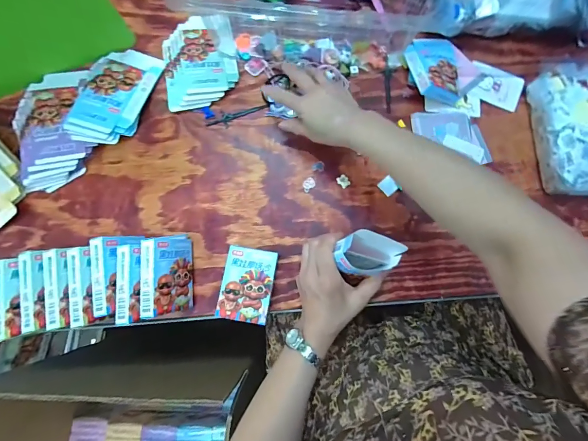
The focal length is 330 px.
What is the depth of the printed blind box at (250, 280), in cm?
44.3
